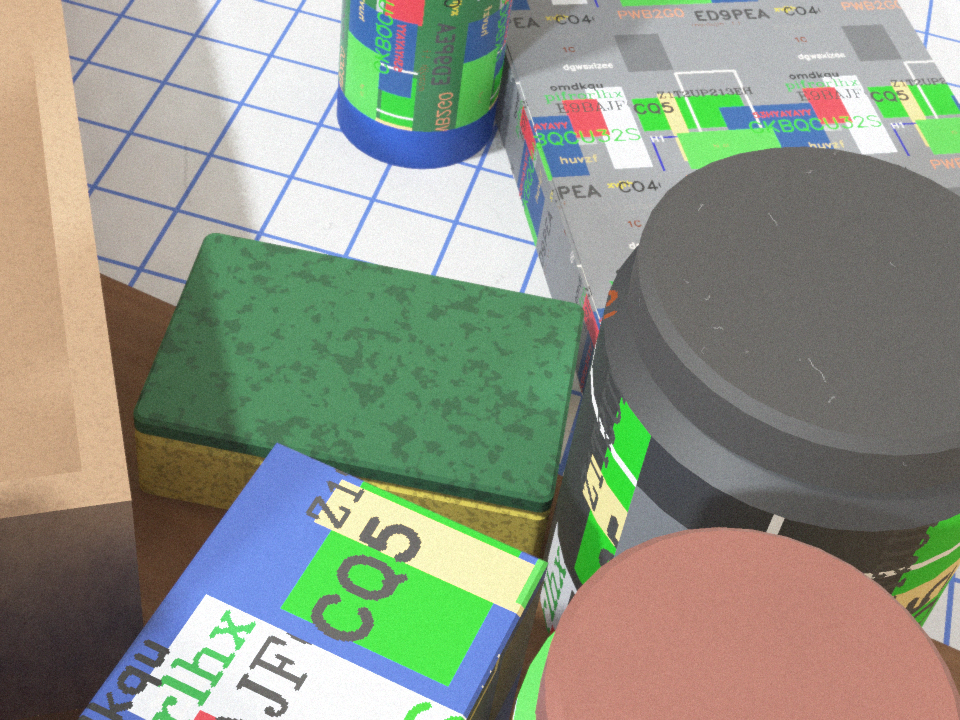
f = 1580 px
Along the viewing direction, how far away is the sponge at [361, 384]?
15.0 inches
What is the depth value of the jar at [778, 374]?
11.0 inches
In three-dimensional space, how far apart are the spot at pixel [886, 27] and the jar at [778, 374]?
10.4 inches
Order the spot at pixel [837, 270] and the spot at pixel [408, 322] by distance to the camera: which is closest?
the spot at pixel [837, 270]
Depth difference? the spot at pixel [369, 454] vs. the spot at pixel [855, 372].
3.3 inches
How far does the camera sit from the spot at pixel [886, 27]?
20.0 inches
Give me the range from the camera to the spot at pixel [608, 213].
17.1 inches
Can you measure the sponge at [361, 384] to the spot at pixel [837, 270]?
5.0 inches
